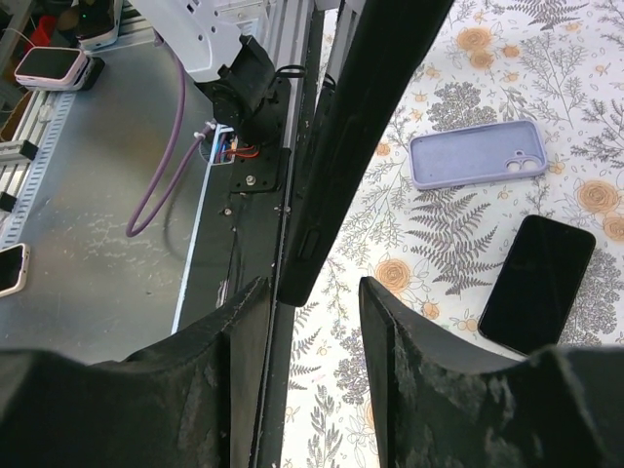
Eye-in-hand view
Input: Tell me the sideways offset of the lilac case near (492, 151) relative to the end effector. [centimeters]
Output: 21.7 centimeters right
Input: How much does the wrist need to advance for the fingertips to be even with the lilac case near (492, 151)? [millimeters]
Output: Approximately 294 millimeters
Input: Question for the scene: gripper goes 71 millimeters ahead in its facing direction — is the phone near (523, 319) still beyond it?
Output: Yes
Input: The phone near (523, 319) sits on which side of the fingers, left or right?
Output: Right
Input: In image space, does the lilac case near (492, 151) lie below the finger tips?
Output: No
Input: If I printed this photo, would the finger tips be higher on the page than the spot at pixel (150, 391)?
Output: Yes
